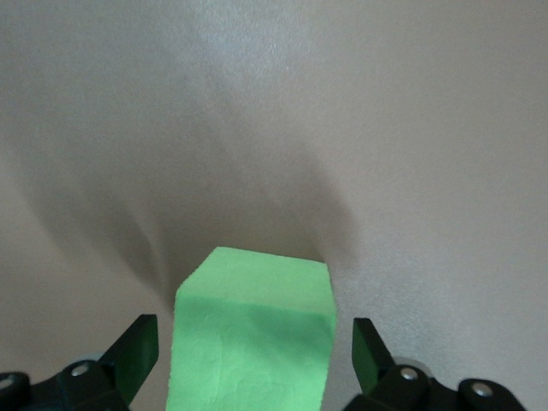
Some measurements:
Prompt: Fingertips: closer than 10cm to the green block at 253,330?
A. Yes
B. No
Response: A. Yes

